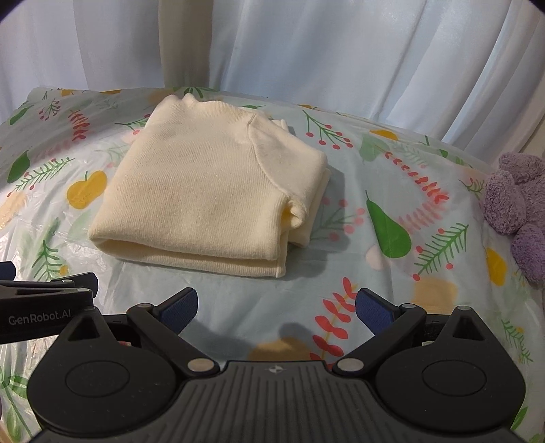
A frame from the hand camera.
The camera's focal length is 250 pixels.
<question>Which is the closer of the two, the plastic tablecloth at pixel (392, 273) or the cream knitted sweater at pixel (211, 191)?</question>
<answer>the cream knitted sweater</answer>
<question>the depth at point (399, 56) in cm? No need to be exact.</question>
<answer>36 cm</answer>
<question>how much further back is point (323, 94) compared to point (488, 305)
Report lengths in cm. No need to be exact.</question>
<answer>23 cm</answer>
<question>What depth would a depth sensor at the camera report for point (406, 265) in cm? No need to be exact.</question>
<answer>27 cm</answer>
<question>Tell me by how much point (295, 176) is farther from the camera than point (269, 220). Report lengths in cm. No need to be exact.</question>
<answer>5 cm</answer>
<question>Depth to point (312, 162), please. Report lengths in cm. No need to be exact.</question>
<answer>29 cm</answer>
